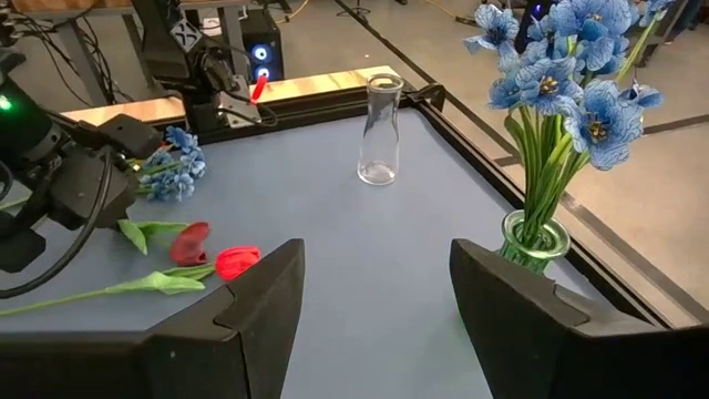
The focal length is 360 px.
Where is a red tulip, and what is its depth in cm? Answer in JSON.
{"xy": [188, 254], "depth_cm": 39.2}
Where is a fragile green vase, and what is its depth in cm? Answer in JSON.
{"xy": [533, 256], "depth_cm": 26.1}
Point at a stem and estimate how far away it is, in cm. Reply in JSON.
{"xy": [100, 293], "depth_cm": 37.1}
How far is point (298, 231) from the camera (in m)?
0.445
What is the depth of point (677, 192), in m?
1.816
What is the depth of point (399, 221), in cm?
46.2
